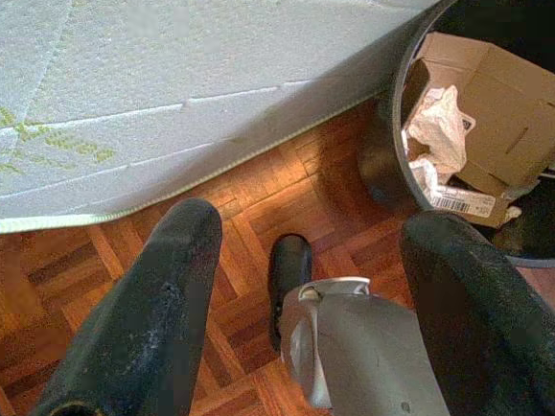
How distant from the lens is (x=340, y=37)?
11.48 inches

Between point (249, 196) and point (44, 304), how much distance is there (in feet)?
1.280

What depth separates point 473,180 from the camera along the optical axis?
20.57 inches

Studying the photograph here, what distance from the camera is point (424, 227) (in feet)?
0.309

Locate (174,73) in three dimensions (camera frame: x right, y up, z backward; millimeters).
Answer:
(-55, 72, -208)

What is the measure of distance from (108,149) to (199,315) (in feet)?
0.715

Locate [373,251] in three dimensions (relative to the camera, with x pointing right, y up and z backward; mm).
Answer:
(161, -74, -654)

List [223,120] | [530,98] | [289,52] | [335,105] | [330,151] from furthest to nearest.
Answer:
[330,151] > [335,105] > [530,98] > [223,120] > [289,52]

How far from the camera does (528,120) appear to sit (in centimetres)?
45.9

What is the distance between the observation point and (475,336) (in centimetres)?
6.7

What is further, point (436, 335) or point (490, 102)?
point (490, 102)

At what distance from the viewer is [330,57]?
320 millimetres

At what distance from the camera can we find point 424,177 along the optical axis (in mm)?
452

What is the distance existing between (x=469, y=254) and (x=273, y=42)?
0.650 feet

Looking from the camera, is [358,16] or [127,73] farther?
[358,16]

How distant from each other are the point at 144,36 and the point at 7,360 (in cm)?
71.8

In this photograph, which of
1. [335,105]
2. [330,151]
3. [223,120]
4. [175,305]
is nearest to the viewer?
[175,305]

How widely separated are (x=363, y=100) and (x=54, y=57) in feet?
1.820

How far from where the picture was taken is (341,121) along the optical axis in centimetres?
64.1

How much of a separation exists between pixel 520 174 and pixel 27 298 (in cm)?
77.7

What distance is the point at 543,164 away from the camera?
0.474 m

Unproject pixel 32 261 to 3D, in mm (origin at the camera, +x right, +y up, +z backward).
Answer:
(-411, -89, -650)

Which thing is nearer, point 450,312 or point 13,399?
point 450,312
